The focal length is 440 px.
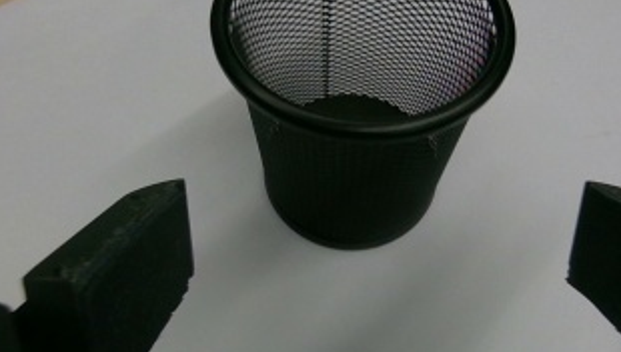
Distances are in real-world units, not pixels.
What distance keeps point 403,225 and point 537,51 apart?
151 millimetres

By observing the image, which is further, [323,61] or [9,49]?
[9,49]

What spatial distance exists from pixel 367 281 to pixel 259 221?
0.058 metres

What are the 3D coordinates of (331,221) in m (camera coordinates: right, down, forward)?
(0.009, 0.018, 0.178)

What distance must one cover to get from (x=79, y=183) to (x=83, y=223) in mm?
23

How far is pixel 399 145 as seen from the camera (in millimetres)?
125

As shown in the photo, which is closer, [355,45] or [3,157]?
[355,45]

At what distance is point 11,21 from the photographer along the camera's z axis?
0.284m

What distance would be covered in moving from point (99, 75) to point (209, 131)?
80 millimetres

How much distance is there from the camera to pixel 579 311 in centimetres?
18.0

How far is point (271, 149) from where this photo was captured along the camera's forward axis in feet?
0.494

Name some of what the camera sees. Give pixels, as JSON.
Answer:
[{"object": "black wire-mesh cup", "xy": [363, 81]}]

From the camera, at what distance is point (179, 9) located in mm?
282

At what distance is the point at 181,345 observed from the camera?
0.185 metres

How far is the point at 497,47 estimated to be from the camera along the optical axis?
123mm

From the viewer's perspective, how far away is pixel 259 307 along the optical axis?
190mm

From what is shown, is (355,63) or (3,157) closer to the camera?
(355,63)

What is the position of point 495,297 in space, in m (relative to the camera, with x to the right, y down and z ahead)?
(0.081, 0.053, 0.185)
